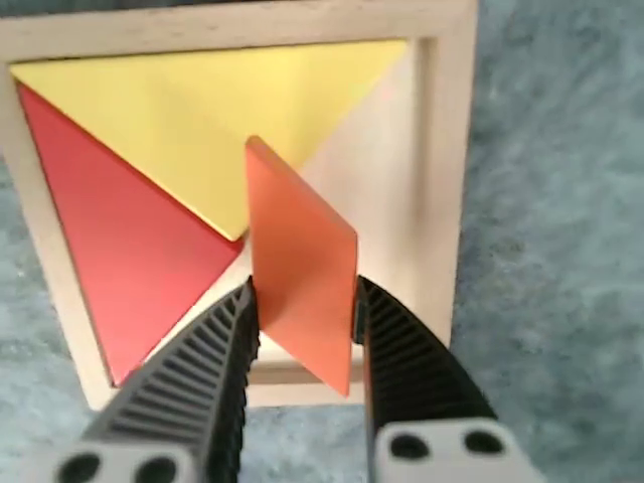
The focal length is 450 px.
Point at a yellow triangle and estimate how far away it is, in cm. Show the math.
Pixel: (177, 115)
Endpoints: (207, 51), (218, 231)
Apparent span = sqrt((218 - 207)**2 + (231 - 51)**2) = 180 px
Actual span ~ 4.6 cm
Depth = focal length * actual span / apparent span = 450 * 4.6 / 180 = 11.5 cm
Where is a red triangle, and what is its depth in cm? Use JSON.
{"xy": [146, 257], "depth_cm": 13.1}
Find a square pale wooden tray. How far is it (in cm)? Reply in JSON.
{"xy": [400, 143], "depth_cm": 12.3}
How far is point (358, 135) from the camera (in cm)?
12.3
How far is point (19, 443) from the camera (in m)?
0.180
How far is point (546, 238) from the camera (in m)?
0.138
